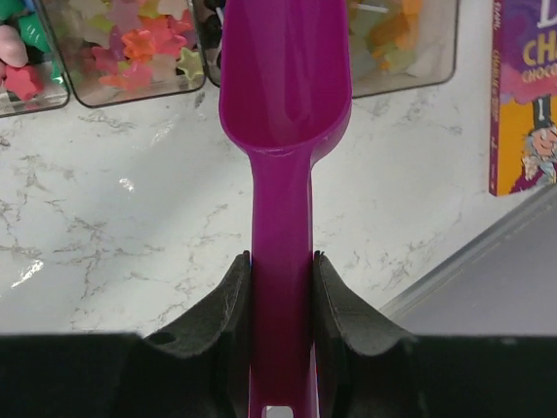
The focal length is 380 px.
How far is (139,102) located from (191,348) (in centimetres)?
26.3

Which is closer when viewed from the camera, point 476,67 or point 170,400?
point 170,400

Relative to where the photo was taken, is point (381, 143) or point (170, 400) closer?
point (170, 400)

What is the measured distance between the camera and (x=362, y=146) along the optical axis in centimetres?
32.5

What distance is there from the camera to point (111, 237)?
1.093ft

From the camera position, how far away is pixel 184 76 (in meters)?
0.271

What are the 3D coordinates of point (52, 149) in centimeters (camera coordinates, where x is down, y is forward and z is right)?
(-4.5, 29.6, -17.4)

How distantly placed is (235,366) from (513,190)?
13.78 inches

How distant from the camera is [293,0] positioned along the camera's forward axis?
7.02 inches

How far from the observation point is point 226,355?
2.84 inches

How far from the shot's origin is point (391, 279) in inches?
15.39

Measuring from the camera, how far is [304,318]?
12.7 centimetres

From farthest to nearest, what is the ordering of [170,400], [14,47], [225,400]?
[14,47] → [225,400] → [170,400]

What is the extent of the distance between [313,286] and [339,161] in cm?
21.3

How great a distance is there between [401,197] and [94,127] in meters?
0.266

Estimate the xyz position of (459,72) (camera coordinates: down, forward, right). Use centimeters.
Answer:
(-11.2, 30.8, 14.9)

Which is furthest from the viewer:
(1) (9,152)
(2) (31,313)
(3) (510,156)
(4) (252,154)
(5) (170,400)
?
(2) (31,313)

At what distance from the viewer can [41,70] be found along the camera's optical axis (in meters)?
0.265

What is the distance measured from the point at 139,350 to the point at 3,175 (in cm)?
33.0

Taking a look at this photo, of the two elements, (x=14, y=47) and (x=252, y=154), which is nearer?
(x=252, y=154)

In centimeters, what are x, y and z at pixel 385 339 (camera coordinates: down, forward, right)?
(2.4, 7.0, 2.0)

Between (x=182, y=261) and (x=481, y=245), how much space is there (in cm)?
31.3

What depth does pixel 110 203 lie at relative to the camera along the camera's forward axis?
1.048 feet
